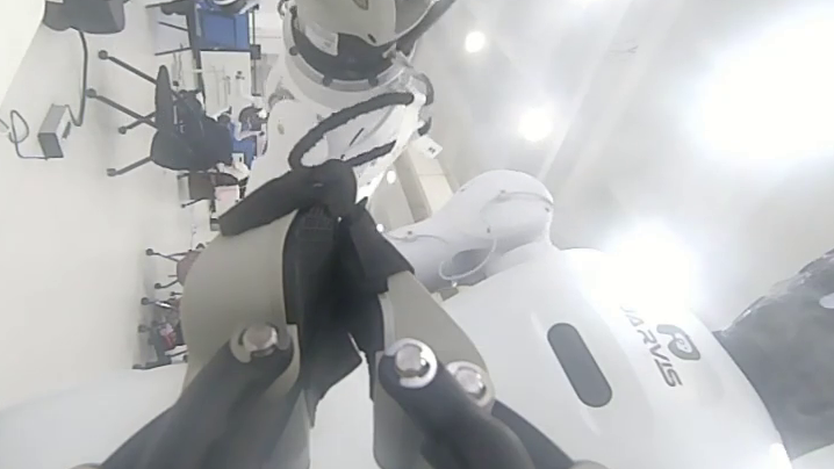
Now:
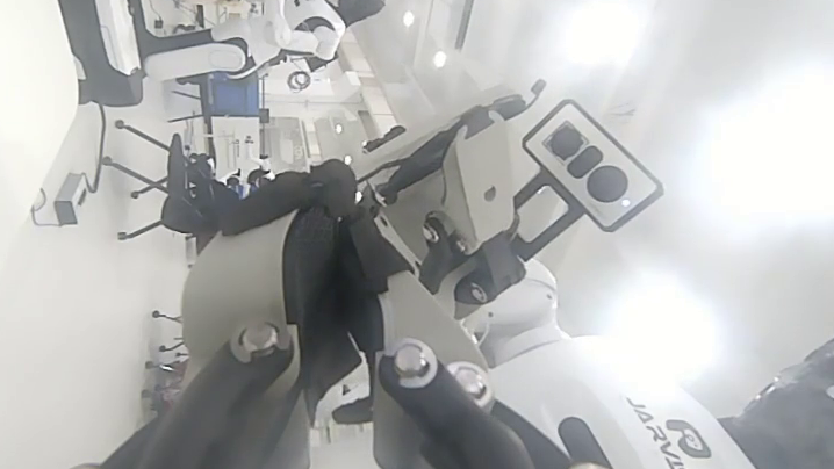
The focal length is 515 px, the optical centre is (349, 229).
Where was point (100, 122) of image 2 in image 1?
[82, 51]
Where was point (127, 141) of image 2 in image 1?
[111, 72]
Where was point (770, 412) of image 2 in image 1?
[760, 323]
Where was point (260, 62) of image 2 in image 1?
out of view
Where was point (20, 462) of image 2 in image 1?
[17, 391]
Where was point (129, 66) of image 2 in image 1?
out of view
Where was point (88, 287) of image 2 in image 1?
[77, 223]
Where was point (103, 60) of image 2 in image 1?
out of view
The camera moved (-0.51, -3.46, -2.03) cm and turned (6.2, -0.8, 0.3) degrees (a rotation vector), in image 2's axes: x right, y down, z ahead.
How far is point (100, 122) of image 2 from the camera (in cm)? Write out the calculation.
Match in image 1: (82, 51)
Lens distortion: small
Without the rotation = (82, 51) rotated by (-6.2, 0.8, -0.3) degrees = (98, 114)
Shift in y = 114 - 122 = -8 px, too small to triangulate
Depth by eye: about 294.7 cm
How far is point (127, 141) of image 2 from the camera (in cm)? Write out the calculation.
Match in image 1: (111, 72)
Lens distortion: small
Without the rotation = (111, 72) rotated by (-6.2, 0.8, -0.3) degrees = (125, 133)
Shift in y = 133 - 141 = -8 px, too small to triangulate
Depth by eye: about 340.9 cm
